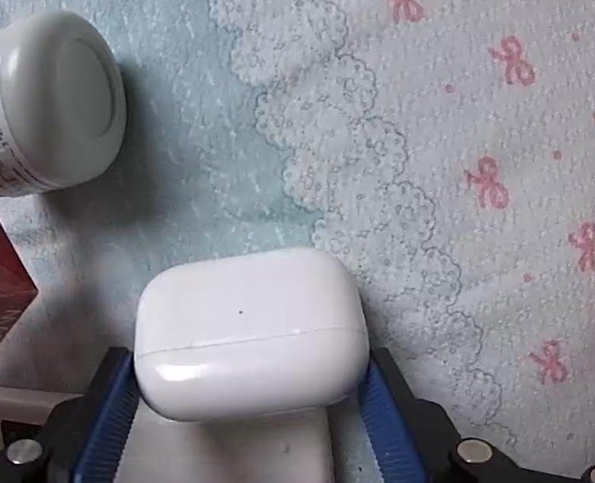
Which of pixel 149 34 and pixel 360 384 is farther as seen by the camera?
pixel 149 34

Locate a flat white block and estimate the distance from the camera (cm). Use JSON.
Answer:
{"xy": [236, 477], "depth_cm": 14.0}

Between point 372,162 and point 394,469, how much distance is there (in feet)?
0.28

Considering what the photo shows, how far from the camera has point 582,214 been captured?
0.13m

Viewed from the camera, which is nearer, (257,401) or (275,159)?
(257,401)

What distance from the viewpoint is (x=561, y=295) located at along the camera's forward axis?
13.3cm

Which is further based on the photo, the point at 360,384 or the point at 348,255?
the point at 348,255

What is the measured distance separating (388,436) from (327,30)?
0.371ft

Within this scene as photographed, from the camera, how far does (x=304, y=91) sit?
139mm

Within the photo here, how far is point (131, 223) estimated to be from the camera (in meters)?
0.15

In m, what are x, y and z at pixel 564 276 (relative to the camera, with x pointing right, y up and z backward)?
(0.084, -0.011, -0.132)

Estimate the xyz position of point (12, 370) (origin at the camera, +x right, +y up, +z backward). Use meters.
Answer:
(-0.115, -0.054, -0.165)

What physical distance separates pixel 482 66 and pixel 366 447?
0.13 metres

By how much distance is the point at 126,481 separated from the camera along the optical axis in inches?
5.77

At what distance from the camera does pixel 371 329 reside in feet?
0.47

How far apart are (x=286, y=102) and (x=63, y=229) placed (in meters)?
0.09

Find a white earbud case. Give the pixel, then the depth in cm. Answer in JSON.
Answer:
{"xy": [248, 331], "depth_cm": 10.2}

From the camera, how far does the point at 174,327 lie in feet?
0.34

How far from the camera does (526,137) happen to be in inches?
5.10
